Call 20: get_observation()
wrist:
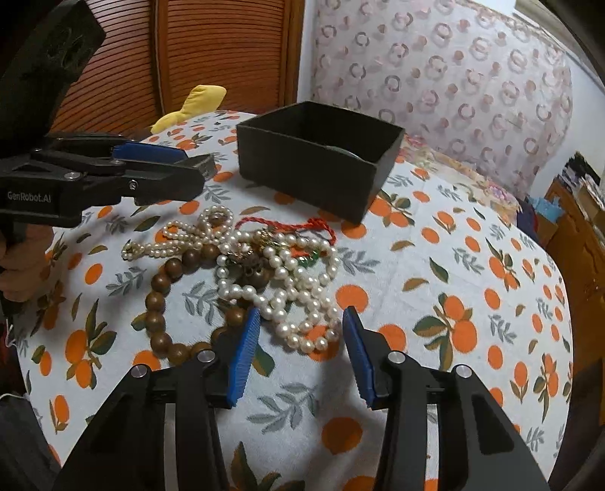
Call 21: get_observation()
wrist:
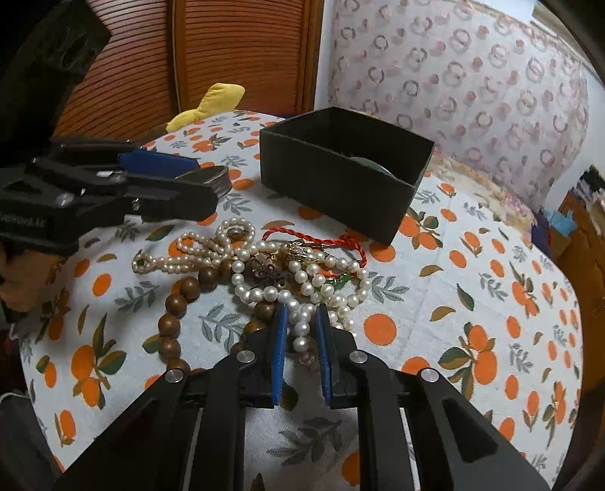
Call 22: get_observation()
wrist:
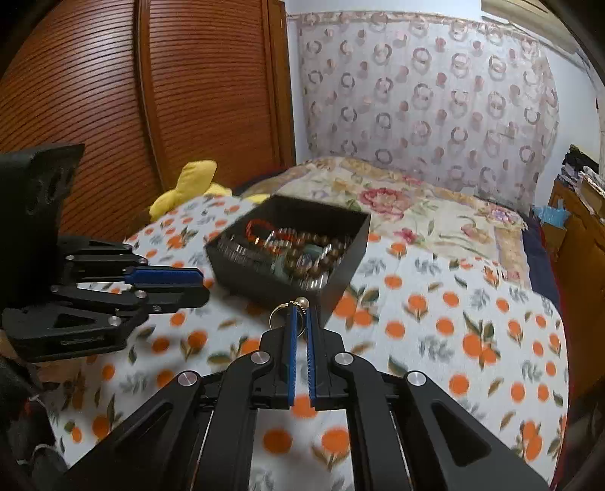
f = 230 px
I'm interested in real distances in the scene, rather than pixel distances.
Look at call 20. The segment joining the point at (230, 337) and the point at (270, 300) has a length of 1.9 inches.
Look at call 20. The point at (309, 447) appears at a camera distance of 3.3 inches.
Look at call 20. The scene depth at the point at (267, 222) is 7.1 inches.
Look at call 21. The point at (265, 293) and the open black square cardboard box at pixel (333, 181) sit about 3.6 inches from each other.
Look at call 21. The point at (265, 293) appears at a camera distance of 4.9 inches.
